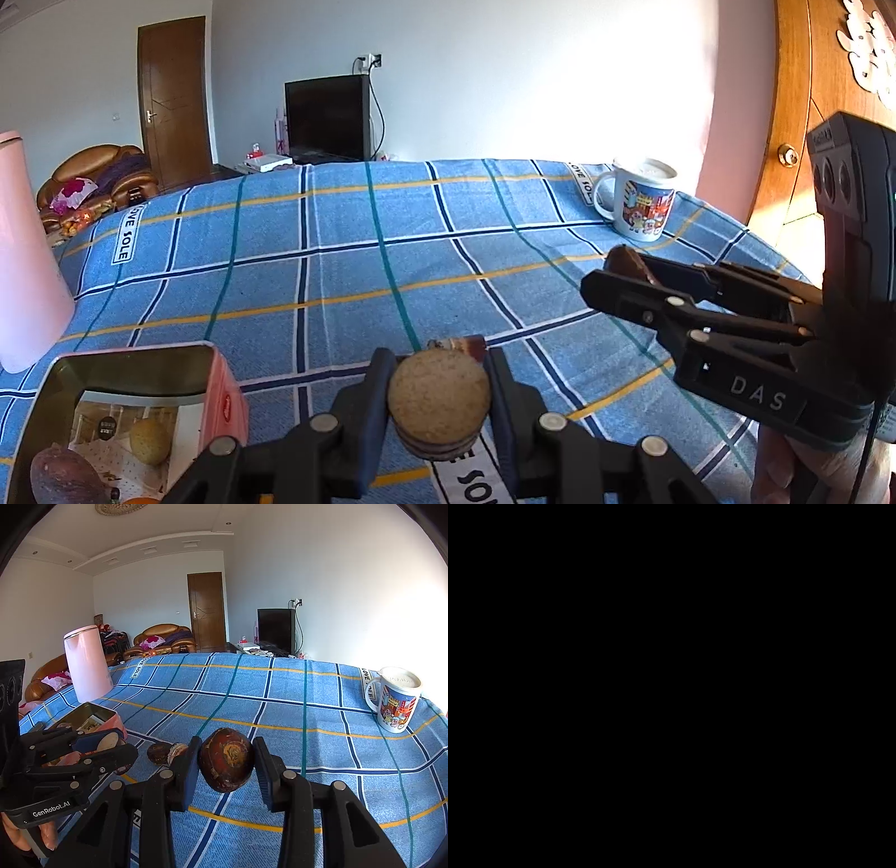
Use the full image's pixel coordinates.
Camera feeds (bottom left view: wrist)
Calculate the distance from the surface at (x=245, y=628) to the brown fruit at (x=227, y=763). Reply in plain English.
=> Looks like 3274 mm.
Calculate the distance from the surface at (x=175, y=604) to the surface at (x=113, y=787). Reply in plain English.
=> Looks like 4436 mm.
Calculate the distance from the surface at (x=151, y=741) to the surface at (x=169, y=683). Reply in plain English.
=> Looks like 201 mm.
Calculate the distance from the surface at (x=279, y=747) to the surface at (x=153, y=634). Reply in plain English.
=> Looks like 3896 mm.
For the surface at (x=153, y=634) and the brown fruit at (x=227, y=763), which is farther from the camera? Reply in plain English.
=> That would be the surface at (x=153, y=634).
